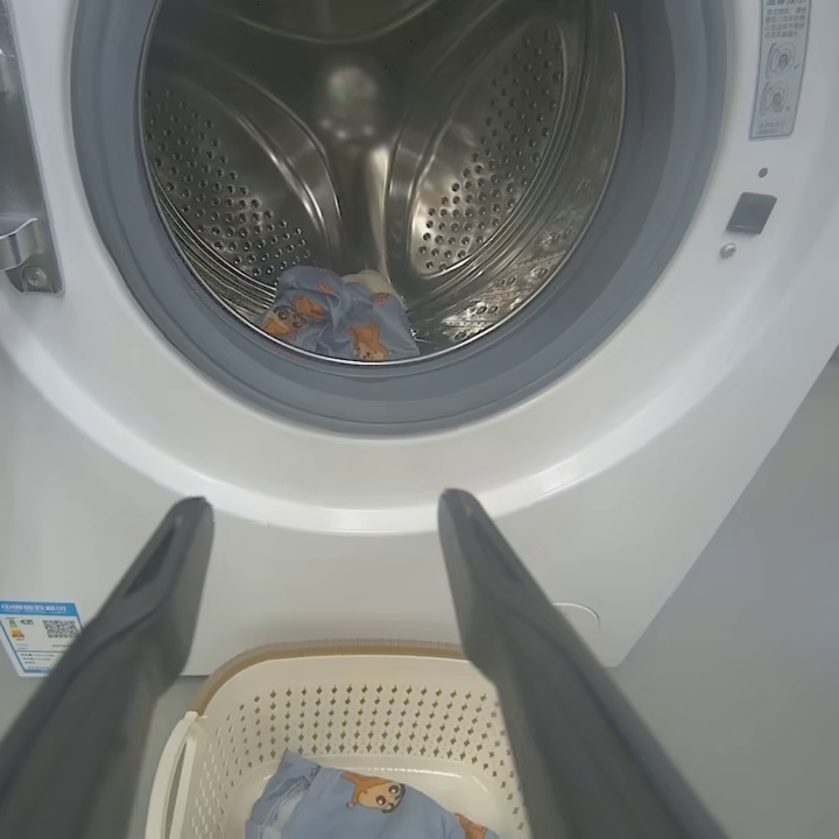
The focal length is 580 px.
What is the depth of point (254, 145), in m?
0.62
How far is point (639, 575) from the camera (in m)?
0.48
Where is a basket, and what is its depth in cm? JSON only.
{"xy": [385, 709], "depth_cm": 46.4}
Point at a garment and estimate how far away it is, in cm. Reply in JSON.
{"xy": [333, 316], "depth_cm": 52.7}
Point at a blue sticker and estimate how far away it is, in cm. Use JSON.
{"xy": [39, 625], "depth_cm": 44.7}
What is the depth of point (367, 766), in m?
0.48
